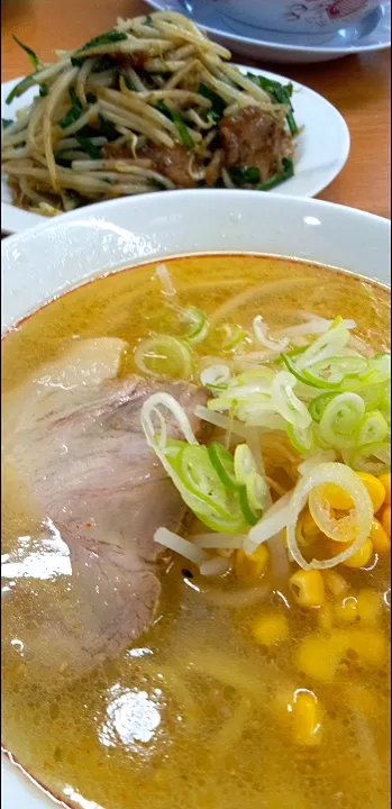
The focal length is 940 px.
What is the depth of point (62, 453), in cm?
28.1
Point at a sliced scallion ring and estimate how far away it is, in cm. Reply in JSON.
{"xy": [356, 519], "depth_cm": 24.7}
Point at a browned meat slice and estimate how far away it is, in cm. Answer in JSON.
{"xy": [94, 503], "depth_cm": 27.5}
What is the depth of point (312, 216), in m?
0.320
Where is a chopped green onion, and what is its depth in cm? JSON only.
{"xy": [289, 400], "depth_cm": 25.1}
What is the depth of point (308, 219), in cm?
32.1
